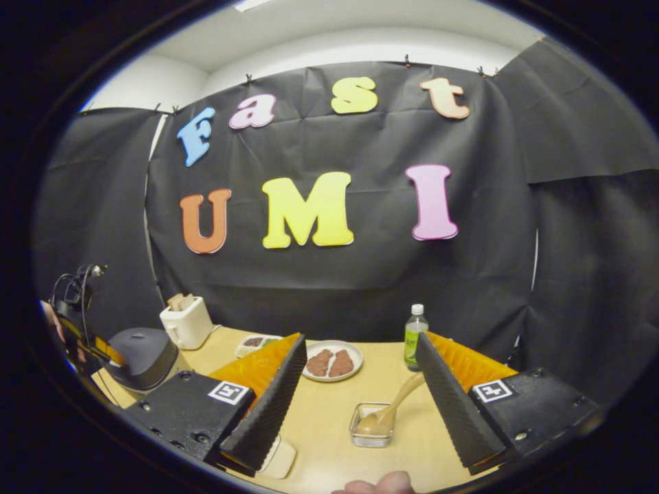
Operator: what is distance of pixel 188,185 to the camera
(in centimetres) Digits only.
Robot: 84.7
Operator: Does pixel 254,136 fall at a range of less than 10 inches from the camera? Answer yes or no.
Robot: No.
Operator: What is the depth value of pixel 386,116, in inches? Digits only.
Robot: 28.5
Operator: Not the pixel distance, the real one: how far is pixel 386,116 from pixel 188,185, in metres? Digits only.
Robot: 0.944
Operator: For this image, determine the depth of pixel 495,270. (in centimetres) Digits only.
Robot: 63.1
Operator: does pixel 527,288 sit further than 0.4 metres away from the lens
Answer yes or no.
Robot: Yes.
